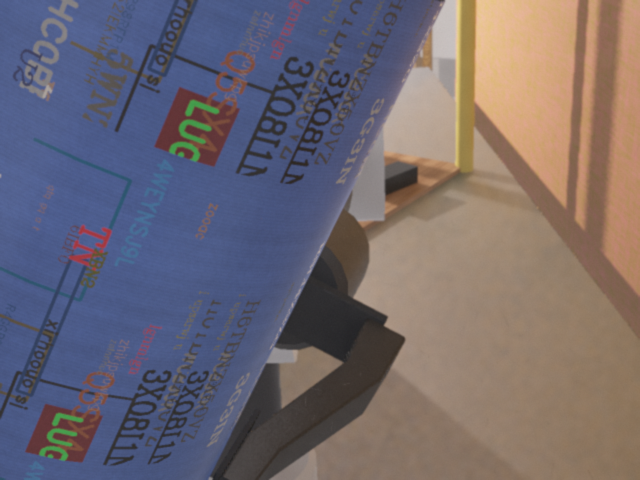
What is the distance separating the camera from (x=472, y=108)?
3.624 feet

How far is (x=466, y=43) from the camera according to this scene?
1074 millimetres

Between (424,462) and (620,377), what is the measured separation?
0.570 ft

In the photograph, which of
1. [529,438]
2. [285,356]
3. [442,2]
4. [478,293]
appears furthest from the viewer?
[478,293]

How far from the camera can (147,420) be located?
173 mm

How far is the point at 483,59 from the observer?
1.40 meters

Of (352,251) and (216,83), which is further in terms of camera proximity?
(352,251)

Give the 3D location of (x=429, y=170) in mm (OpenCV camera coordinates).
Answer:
(119, -76, 1125)

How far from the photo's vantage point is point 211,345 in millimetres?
173

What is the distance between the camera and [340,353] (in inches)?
13.42

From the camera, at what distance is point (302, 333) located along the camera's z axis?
13.45 inches

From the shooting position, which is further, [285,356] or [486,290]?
[486,290]

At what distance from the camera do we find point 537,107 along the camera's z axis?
1.16m

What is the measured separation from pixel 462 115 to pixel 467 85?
0.03m

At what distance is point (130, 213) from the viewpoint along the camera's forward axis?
153 mm

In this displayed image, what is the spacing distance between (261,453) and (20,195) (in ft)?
0.35

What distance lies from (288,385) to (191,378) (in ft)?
1.87

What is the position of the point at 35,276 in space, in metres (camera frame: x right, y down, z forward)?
(-0.043, 0.005, 0.156)

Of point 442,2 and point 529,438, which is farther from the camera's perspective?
point 529,438

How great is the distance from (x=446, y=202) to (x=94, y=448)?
900 millimetres

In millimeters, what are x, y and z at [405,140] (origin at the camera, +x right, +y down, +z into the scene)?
(103, -120, 1245)

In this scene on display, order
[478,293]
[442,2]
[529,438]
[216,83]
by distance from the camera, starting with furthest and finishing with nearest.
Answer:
[478,293], [529,438], [442,2], [216,83]

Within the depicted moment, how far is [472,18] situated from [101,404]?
953mm
